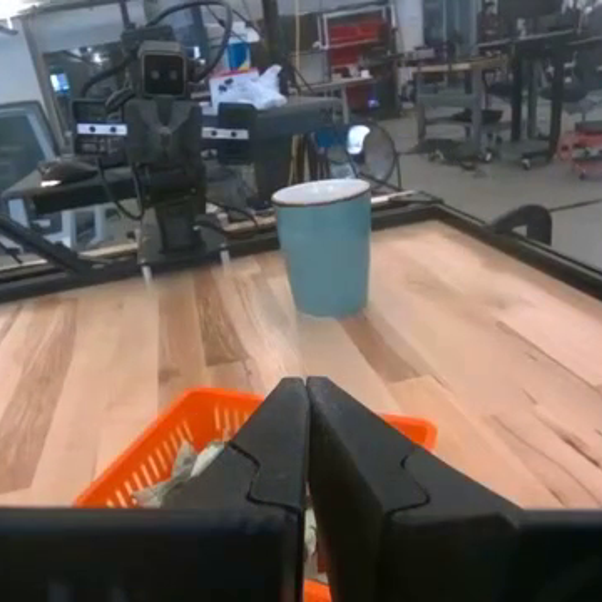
depth at the pale blue mug: 48.9 centimetres
the pale blue mug overall length: 13.1 centimetres
estimated width of the pale blue mug: 8.3 centimetres
real distance the orange bin at (x=204, y=418) to the pale blue mug at (x=323, y=208): 23.6 centimetres
